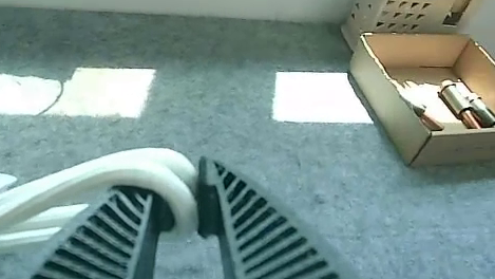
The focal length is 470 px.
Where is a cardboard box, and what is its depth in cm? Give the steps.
Position in the image: (449, 96)
Endpoints: (383, 34), (492, 159)
Size in pixels = √((492 − 383)² + (159 − 34)²) = 166 px
Physical size ≈ 17.5 cm
Depth = focal length × physical size / size in pixels = 470 × 17.5 / 166 = 49.5 cm
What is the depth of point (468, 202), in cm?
44.2
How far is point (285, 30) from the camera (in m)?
0.611
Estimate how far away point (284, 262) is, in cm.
8.9
